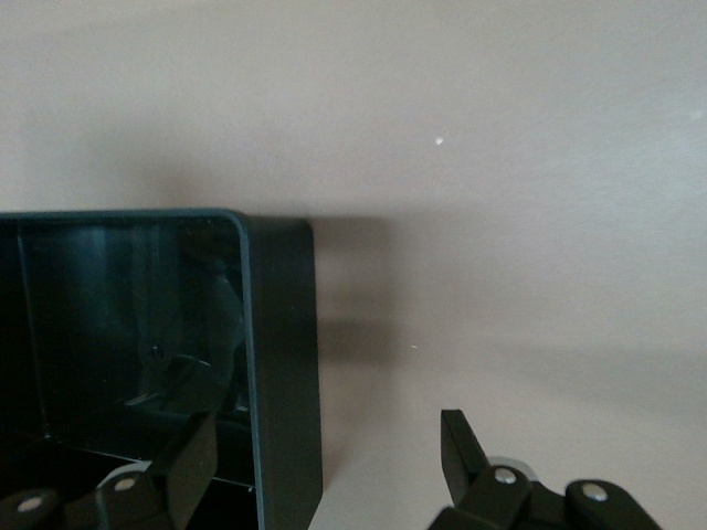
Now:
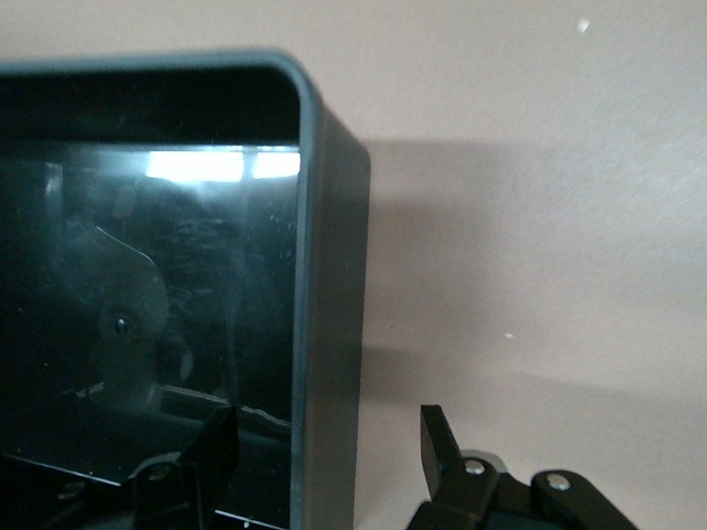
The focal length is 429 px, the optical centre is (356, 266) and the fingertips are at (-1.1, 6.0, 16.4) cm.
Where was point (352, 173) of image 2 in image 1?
[291, 252]
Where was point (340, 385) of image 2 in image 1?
[296, 381]
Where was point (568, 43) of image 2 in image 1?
[430, 152]
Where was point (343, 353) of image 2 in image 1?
[294, 361]
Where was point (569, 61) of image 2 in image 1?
[433, 163]
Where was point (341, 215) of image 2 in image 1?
[283, 280]
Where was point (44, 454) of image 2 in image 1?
[106, 446]
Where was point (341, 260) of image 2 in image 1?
[284, 305]
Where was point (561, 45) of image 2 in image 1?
[426, 154]
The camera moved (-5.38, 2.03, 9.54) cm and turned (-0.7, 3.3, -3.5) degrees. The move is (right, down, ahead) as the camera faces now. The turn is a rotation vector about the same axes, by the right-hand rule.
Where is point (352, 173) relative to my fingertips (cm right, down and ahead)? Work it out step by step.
Match in image 1: (291, 252)
Lens distortion: small
Without the rotation = (291, 252) rotated by (0.7, -3.3, 3.5) degrees = (267, 242)
Disparity in x = 267 - 352 = -85 px
Pixels from centre = 267 - 356 = -89 px
Depth = (focal length * move right - pixels from centre * move ahead) / disparity = (429 * (-5.38) - (-89) * 9.54) / (-85) = (-2308.02 - (-849.06)) / (-85) = -1458.96 / (-85) = 17.2 cm
Right of the camera = (x - centre x) * depth / focal length = (352 - 356) * 17.2 / 429 = -0.2 cm
Down from the camera = (y - centre y) * depth / focal length = (173 - 266) * 17.2 / 429 = -3.7 cm
From the fingertips = (right, down, depth) - fingertips = (-0.2, -3.7, 17.2) - (-1.1, 6.0, 16.4) = (0.9, -9.7, 0.8) cm
Between the fingers? no
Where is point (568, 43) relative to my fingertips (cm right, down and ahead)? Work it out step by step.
Match in image 1: (430, 152)
Lens distortion: small
Without the rotation = (430, 152) rotated by (0.7, -3.3, 3.5) degrees = (412, 151)
Disparity in x = 412 - 568 = -156 px
Pixels from centre = 412 - 356 = 56 px
Depth = (focal length * move right - pixels from centre * move ahead) / disparity = (429 * (-5.38) - 56 * 9.54) / (-156) = (-2308.02 - 534.24) / (-156) = -2842.26 / (-156) = 18.2 cm
Right of the camera: about 9.1 cm
Down from the camera: about -9.6 cm
From the fingertips = (right, down, depth) - fingertips = (9.1, -9.6, 18.2) - (-1.1, 6.0, 16.4) = (10.2, -15.6, 1.8) cm
Between the fingers? no
